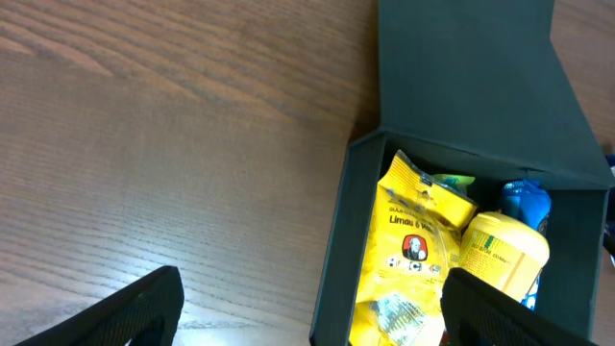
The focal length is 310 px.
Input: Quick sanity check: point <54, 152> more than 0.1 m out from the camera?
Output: yep
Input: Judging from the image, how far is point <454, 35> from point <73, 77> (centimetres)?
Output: approximately 33.6 cm
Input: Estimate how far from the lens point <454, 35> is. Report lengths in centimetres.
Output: approximately 28.8 cm
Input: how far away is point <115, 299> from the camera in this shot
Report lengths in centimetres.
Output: approximately 7.0 cm
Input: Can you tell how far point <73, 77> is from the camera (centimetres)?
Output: approximately 25.7 cm
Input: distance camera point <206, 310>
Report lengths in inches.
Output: approximately 10.5 in
